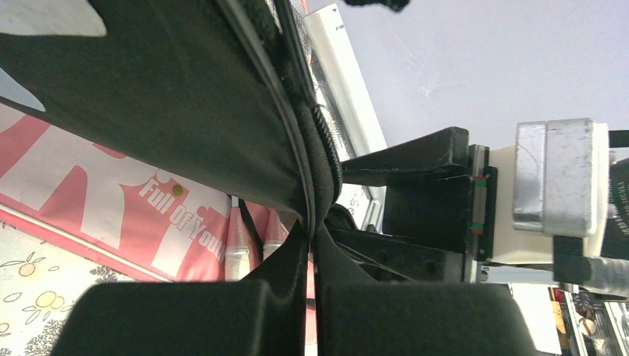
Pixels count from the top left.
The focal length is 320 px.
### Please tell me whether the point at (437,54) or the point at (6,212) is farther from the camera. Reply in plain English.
The point at (437,54), I'd say.

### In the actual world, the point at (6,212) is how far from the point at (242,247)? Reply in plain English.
About 189 millimetres apart.

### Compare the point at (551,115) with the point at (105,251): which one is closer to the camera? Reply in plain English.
That's the point at (105,251).

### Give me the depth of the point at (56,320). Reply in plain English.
It's roughly 221 millimetres from the lens.

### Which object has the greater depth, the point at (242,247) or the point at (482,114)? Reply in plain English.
the point at (482,114)

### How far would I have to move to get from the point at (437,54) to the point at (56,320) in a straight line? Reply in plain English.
~681 millimetres

